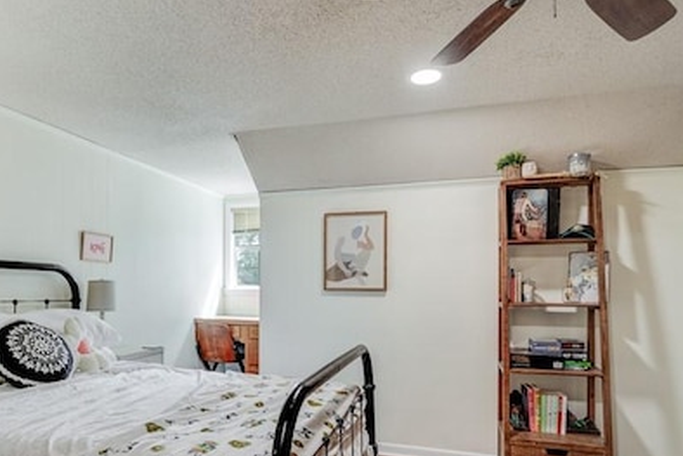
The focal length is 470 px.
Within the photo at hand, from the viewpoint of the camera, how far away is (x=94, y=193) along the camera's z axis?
3737mm

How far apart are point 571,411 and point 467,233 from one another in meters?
1.44

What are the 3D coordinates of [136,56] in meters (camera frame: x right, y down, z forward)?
(-1.01, -0.82, 2.31)

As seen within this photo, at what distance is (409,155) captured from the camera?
356cm

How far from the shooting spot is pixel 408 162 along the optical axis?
3.62 meters

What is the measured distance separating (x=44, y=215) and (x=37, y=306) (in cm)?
65

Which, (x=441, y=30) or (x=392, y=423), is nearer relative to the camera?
(x=441, y=30)

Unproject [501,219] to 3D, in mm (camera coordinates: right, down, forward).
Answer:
(1059, -36, 3292)

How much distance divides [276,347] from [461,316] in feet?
5.06

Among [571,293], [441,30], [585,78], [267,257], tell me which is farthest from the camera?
[267,257]

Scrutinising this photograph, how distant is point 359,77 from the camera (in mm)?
2632

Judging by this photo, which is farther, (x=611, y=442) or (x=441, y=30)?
(x=611, y=442)

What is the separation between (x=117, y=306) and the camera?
390cm

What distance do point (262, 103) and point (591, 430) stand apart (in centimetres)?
296

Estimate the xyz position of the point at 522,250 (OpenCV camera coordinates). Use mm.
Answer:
(1273, 184, 3483)

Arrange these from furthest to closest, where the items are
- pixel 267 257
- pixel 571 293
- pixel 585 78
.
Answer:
pixel 267 257 → pixel 571 293 → pixel 585 78

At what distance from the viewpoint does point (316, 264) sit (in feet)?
12.8

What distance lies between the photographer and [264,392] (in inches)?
94.8

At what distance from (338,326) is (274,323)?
57 centimetres

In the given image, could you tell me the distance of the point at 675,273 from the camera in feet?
10.9

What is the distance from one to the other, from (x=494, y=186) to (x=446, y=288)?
829 mm

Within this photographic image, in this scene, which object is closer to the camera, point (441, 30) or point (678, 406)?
point (441, 30)

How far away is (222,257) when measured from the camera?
19.6 ft
